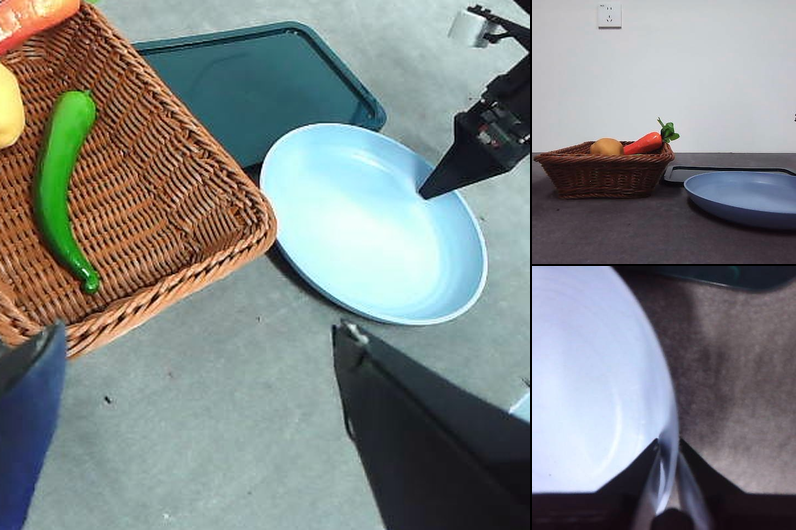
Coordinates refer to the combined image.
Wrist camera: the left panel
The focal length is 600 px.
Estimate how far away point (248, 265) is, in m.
0.45
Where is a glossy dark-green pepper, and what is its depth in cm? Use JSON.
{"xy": [61, 185], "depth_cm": 40.2}
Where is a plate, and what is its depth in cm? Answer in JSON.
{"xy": [364, 232], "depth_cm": 50.5}
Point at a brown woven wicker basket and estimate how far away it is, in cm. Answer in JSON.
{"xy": [179, 207], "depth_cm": 43.7}
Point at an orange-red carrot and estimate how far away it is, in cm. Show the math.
Pixel: (17, 12)
Opposite edges: (1, 1), (25, 39)
Span in pixels = √((25 − 1)² + (39 − 1)²) = 45 px
Real span ≈ 3.2 cm
Distance = focal length × real span ÷ span in pixels = 600 × 3.2 ÷ 45 = 42.7 cm
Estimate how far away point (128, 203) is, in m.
0.43
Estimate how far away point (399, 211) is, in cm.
53.4
